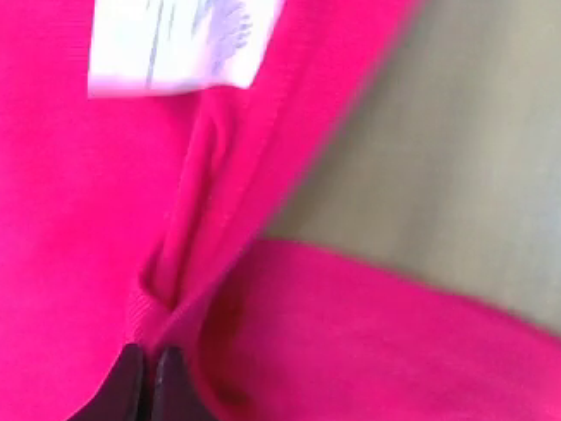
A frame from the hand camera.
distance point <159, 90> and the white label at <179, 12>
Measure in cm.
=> 1.9
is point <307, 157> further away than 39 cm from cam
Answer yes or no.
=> no
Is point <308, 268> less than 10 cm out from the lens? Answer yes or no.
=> no
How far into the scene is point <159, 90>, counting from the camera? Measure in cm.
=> 16.9
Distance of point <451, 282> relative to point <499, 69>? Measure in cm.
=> 5.2
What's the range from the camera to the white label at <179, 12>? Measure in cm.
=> 16.2
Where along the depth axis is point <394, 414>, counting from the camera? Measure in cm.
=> 18.1
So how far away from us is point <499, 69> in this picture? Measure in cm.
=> 16.3
